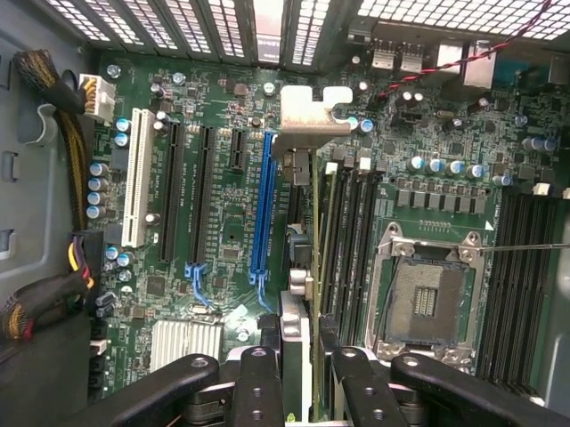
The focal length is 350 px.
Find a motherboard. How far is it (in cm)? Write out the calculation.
Position in the image: (212, 217)
Edges: (91, 223), (495, 242)
Size in pixels = sqrt((495 - 91)^2 + (242 - 223)^2) = 404 px
Real size: about 27.2 cm
Distance from the camera = focal length * real size / size in pixels = 350 * 27.2 / 404 = 23.6 cm
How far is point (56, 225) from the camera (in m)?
0.209
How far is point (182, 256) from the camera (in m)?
0.232
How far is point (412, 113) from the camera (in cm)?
22.1
